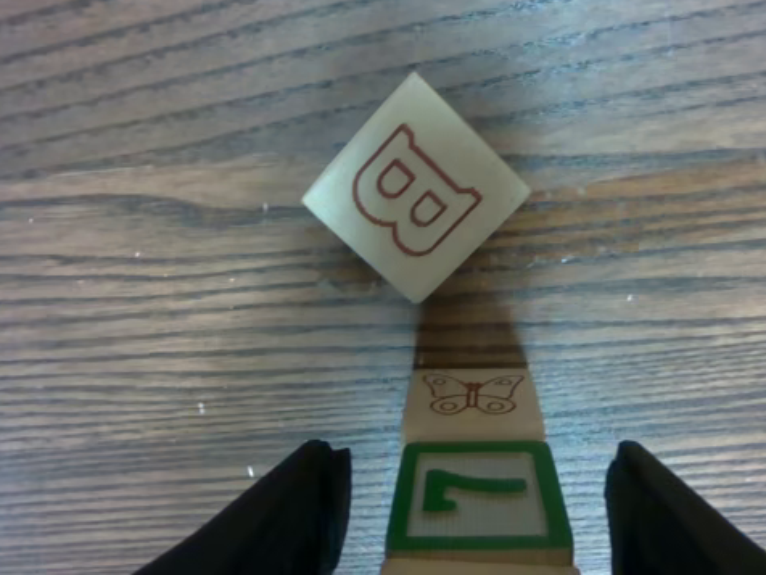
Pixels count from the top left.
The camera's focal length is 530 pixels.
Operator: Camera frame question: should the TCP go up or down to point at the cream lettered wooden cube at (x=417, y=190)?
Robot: up
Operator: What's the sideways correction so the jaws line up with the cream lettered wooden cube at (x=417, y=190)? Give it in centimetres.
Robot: 0.7 to the left
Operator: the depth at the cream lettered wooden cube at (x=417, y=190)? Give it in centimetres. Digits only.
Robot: 9.2
